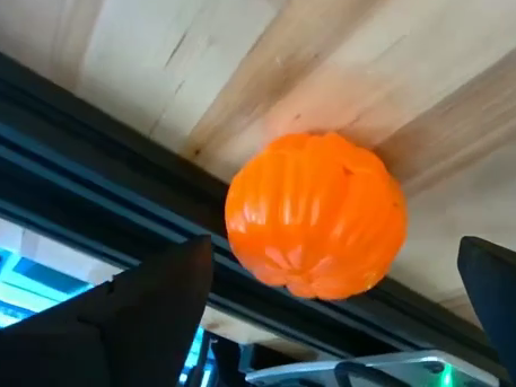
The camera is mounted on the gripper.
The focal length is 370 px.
Hand frame: the orange pumpkin located at <317, 216>'s up/down offset from the tool axis in centimeters? Return JSON. Positive means up.
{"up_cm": 1.9}
what is distance of the orange pumpkin located at <317, 216> to the camera
Report lengths in centimeters. Return JSON.
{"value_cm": 8.9}
Sideways adjustment for the orange pumpkin located at <317, 216> in centimeters? Return JSON. Count right as positive.
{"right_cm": -0.7}
